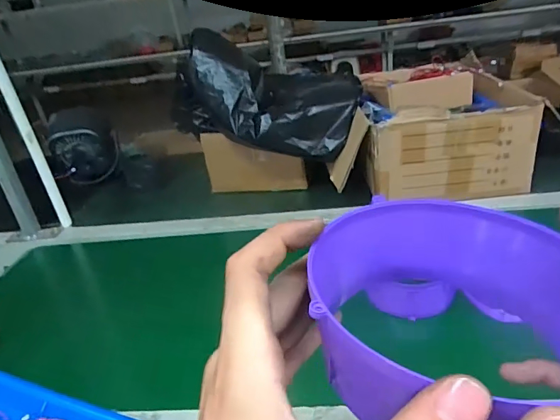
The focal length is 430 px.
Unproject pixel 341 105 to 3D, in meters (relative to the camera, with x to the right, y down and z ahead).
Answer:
(0.117, -0.198, 0.807)

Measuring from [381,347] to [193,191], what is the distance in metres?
0.562

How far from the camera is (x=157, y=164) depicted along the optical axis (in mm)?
1042

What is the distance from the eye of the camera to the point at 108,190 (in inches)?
39.92

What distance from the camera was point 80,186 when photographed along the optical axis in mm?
1022

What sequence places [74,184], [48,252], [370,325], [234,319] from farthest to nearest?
1. [74,184]
2. [48,252]
3. [370,325]
4. [234,319]

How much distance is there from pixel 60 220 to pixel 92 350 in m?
0.300

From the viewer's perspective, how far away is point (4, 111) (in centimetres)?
81.0

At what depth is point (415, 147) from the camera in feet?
2.463

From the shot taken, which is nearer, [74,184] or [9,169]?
[9,169]

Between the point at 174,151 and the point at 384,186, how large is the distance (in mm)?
513

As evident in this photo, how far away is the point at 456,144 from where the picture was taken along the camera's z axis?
29.14 inches

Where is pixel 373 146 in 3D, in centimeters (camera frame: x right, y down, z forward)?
(16.7, -11.3, 75.6)

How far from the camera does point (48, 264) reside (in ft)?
2.960

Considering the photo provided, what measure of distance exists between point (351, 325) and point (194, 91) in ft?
1.726

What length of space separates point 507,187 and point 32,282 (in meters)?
0.922

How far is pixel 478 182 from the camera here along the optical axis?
2.533 feet

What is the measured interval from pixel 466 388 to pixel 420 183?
697 millimetres

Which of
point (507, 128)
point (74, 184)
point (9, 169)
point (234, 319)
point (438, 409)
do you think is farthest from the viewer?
point (74, 184)

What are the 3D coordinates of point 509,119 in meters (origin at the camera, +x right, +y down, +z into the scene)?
(0.396, -0.156, 0.725)

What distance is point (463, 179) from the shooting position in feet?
2.512

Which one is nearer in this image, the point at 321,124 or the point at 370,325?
the point at 370,325

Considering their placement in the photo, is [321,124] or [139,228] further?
[139,228]
